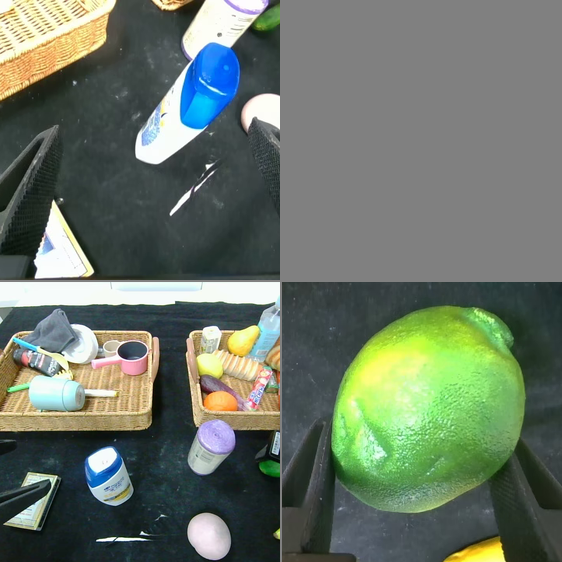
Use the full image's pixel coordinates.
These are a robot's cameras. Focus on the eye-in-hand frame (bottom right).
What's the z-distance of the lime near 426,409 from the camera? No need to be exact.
8 centimeters or so.

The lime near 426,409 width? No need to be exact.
6 centimeters wide.

